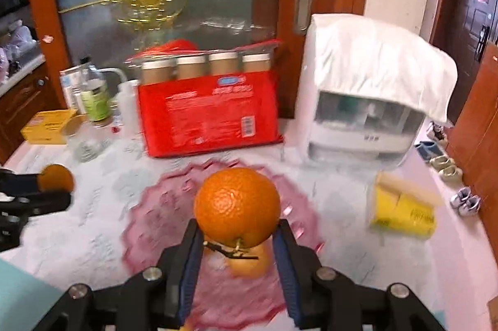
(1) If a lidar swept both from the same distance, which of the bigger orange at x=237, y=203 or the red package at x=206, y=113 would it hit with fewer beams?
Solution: the bigger orange
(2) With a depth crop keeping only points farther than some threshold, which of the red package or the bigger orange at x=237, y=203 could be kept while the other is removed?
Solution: the red package
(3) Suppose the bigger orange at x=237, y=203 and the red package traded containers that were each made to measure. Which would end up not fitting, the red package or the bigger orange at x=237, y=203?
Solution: the red package
